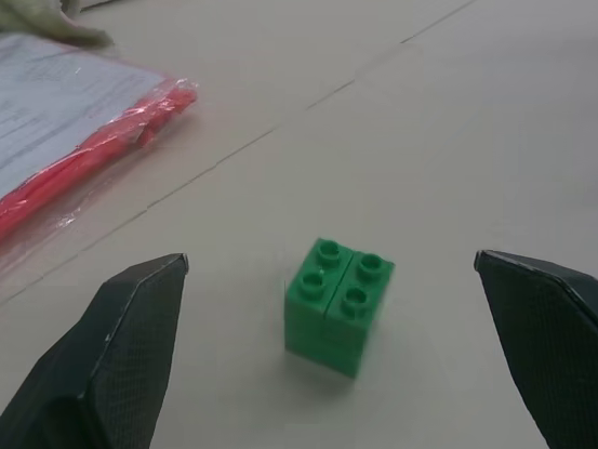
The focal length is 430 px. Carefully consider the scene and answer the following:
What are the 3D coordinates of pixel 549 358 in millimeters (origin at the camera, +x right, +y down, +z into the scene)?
(43, 23, 73)

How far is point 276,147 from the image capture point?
24.2 centimetres

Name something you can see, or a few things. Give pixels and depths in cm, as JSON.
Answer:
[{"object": "green cloth", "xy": [8, 2], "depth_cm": 35.0}]

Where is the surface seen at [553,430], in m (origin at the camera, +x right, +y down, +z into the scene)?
(0.043, 0.035, 0.072)

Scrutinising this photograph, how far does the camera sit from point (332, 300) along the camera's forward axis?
0.14 metres

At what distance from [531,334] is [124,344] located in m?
0.07

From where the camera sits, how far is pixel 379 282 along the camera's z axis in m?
0.14

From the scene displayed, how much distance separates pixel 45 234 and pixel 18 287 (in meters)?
0.03

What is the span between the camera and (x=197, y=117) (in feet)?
0.87

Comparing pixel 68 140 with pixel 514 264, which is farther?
pixel 68 140

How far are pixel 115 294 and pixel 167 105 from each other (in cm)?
19.9

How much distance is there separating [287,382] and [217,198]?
0.10m

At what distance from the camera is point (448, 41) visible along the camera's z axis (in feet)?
1.07

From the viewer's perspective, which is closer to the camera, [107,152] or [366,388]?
[366,388]

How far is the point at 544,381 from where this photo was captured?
0.245 feet

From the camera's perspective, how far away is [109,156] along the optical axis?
22.4 cm

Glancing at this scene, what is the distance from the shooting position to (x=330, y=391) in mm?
144

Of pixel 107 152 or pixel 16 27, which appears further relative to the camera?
pixel 16 27
